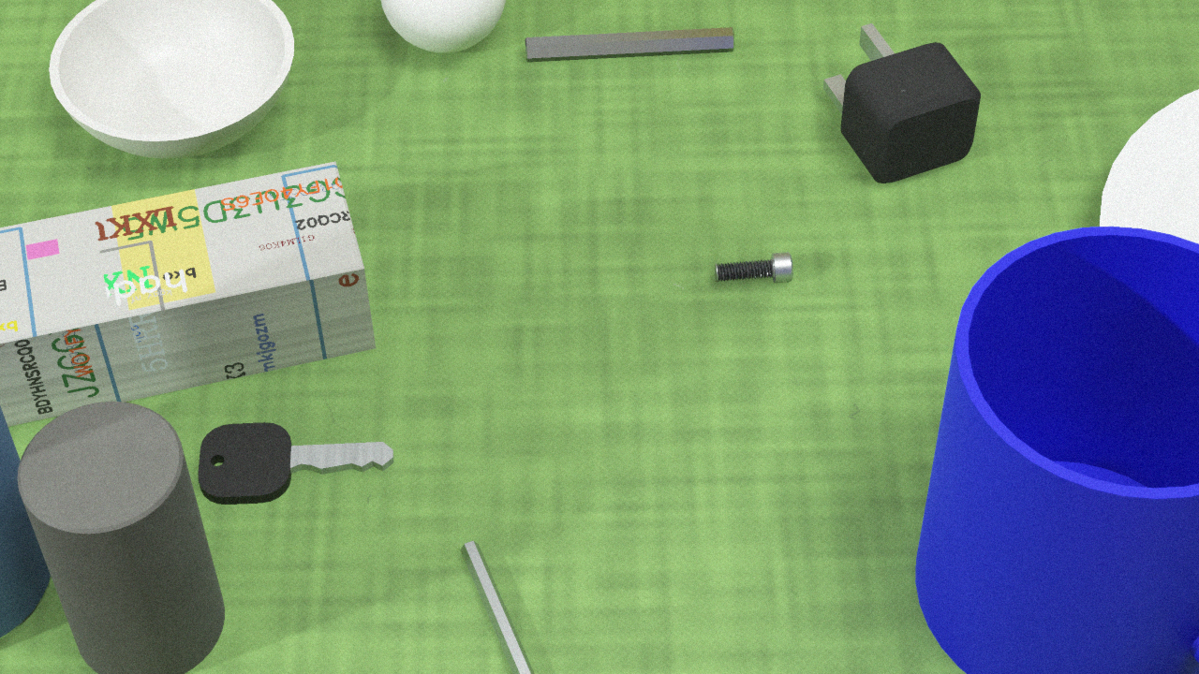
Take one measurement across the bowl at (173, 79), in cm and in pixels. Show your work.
Physical size ≈ 7.6 cm
Opposite edges: (51, 79), (287, 79)
Size in the image = 287 - 51 = 236 px
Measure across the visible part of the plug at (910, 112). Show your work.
Physical size ≈ 5.1 cm
Opposite edges: (859, 40), (947, 164)
Size in the image = √((947 - 859)² + (164 - 40)²) = 152 px
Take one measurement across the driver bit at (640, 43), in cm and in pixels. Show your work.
Physical size ≈ 7.1 cm
Opposite edges: (526, 49), (734, 39)
Size in the image = √((734 - 526)² + (49 - 39)²) = 208 px
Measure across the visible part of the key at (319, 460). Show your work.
Physical size ≈ 5.6 cm
Opposite edges: (199, 465), (393, 457)
Size in the image = √((393 - 199)² + (465 - 457)²) = 194 px
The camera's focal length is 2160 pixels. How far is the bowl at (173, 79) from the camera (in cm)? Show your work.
Depth = focal length × physical size / size in the image = 2160 × 7.6 / 236 = 69.6 cm
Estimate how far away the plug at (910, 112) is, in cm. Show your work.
Depth = focal length × physical size / size in the image = 2160 × 5.1 / 152 = 72.5 cm
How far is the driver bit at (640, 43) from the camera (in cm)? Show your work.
Depth = focal length × physical size / size in the image = 2160 × 7.1 / 208 = 73.7 cm
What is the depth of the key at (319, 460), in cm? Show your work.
Depth = focal length × physical size / size in the image = 2160 × 5.6 / 194 = 62.4 cm
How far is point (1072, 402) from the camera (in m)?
0.601
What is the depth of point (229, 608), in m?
0.598
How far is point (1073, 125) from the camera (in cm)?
71.4
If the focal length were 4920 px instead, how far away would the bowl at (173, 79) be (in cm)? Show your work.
Depth = focal length × physical size / size in the image = 4920 × 7.6 / 236 = 158.4 cm
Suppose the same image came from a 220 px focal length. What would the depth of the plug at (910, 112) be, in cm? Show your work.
Depth = focal length × physical size / size in the image = 220 × 5.1 / 152 = 7.4 cm
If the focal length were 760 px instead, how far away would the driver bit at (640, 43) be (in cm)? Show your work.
Depth = focal length × physical size / size in the image = 760 × 7.1 / 208 = 25.9 cm
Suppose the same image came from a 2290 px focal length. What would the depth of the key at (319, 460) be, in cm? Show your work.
Depth = focal length × physical size / size in the image = 2290 × 5.6 / 194 = 66.1 cm
